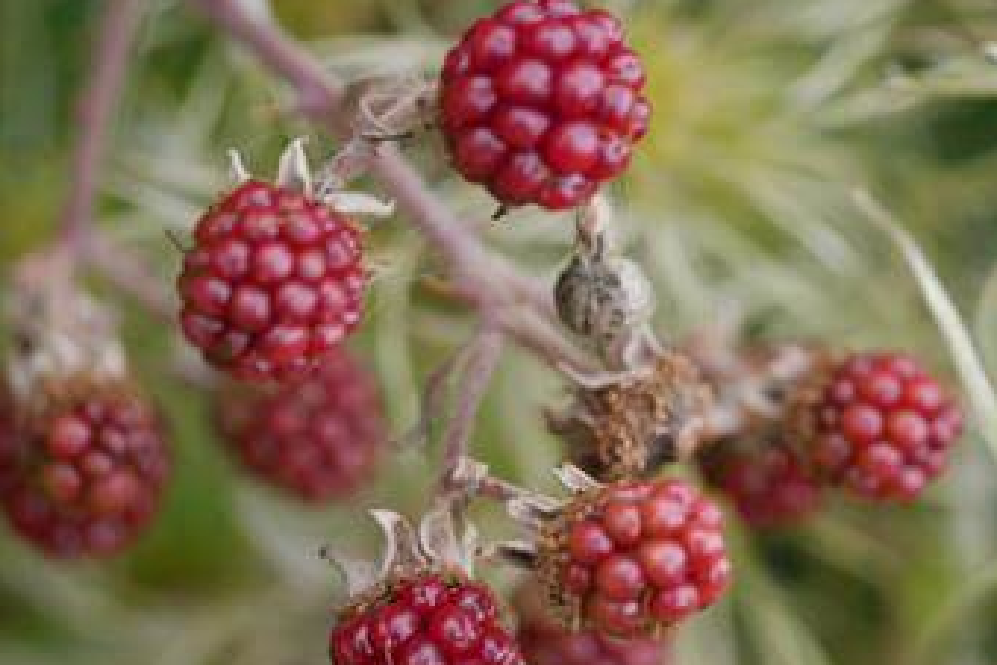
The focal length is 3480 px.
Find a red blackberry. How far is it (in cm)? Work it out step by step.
Location: (542, 104)
Opposite edges: (495, 195), (589, 13)
Span in pixels = √((589 - 495)² + (195 - 13)²) = 205 px
Physical span ≈ 1.1 cm
Depth = focal length × physical span / span in pixels = 3480 × 1.1 / 205 = 18.7 cm
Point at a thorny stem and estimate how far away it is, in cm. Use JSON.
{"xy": [98, 113], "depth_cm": 21.1}
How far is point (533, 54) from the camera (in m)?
0.185
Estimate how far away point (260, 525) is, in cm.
25.7
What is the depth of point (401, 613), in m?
0.182
